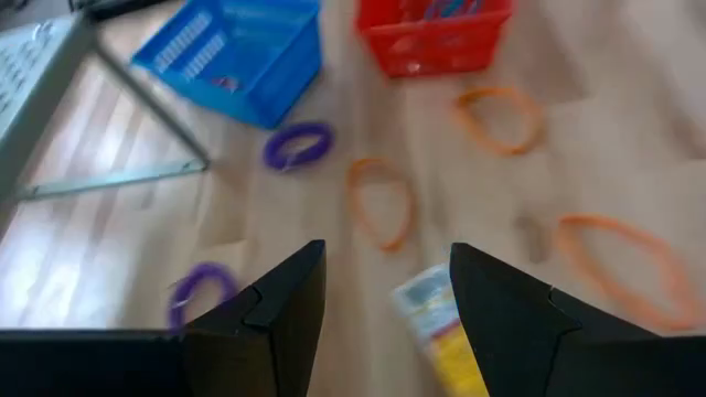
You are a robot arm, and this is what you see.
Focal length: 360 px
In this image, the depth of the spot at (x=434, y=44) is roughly 0.27 meters.
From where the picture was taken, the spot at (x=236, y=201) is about 0.29 meters away.
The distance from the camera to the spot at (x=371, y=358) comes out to 0.20 meters.
